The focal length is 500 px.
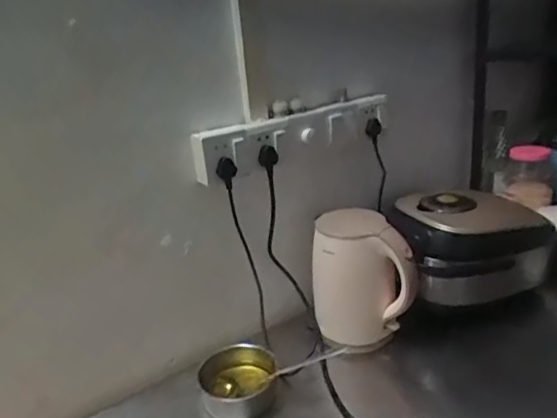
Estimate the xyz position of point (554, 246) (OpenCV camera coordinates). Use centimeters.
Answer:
(54.3, 7.4, 98.6)

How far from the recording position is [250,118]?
0.905 meters

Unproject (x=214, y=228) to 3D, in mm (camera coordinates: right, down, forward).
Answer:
(-114, 34, 890)

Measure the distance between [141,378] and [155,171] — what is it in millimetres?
381

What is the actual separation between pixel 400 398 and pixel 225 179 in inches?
19.75

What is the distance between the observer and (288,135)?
2.933ft

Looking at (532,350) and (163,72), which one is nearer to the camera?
(163,72)

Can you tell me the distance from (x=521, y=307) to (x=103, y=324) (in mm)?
791

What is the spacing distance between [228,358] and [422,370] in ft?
1.166

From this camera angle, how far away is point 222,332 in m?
0.949

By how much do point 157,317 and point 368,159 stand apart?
49.6 centimetres

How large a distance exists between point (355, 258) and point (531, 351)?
375 millimetres

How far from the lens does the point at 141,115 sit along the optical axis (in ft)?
2.773

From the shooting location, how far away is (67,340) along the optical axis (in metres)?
0.863

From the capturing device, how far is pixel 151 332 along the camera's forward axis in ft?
3.005

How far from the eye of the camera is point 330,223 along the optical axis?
0.867m

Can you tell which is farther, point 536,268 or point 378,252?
point 536,268

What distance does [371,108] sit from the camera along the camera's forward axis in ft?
3.177

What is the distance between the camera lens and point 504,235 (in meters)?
0.914

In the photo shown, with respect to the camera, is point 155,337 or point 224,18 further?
point 155,337

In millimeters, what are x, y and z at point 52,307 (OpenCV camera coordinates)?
(-384, 168, 852)
